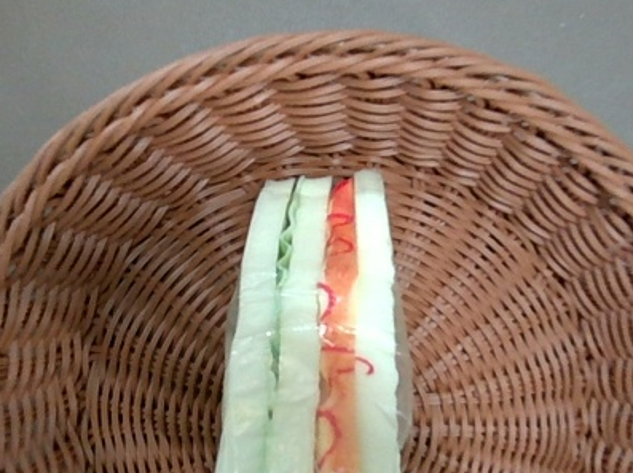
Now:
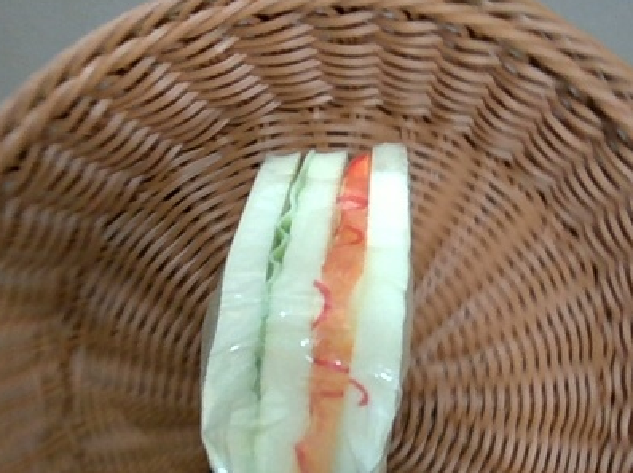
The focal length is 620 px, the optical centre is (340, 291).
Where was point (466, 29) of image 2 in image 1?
[483, 101]
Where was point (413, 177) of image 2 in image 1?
[422, 223]
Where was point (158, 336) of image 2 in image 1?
[174, 356]
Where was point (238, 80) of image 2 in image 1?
[269, 126]
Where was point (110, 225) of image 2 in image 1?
[135, 249]
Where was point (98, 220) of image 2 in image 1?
[124, 244]
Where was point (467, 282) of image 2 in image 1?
[465, 323]
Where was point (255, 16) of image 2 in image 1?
[296, 75]
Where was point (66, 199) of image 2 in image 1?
[99, 225]
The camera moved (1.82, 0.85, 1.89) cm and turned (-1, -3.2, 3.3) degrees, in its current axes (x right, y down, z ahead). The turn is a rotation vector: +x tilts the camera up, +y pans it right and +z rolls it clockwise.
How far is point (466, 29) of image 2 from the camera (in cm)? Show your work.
In image 1: (483, 101)
Lens distortion: small
With the camera's turn undone = (483, 101) rotated by (1, 3.2, -3.3) degrees = (509, 77)
Disparity in y = 77 - 29 = 48 px
Pixels from centre = 77 - 291 = -214 px
Depth = (focal length × move down - pixels from centre × move ahead) / disparity = (620 × 0.85 - (-214) × 1.89) / 48 = (527 - (-404.46)) / 48 = 931.46 / 48 = 19.4 cm
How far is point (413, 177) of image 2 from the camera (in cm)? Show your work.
In image 1: (422, 223)
Lens distortion: small
With the camera's turn undone = (422, 223) rotated by (1, 3.2, -3.3) degrees = (453, 206)
Disparity in x = 453 - 413 = 40 px
Pixels from centre = 453 - 340 = 113 px
Depth = (focal length × move right - pixels from centre × move ahead) / disparity = (620 × 1.82 - 113 × 1.89) / 40 = (1128.4 - 213.57) / 40 = 914.83 / 40 = 22.9 cm
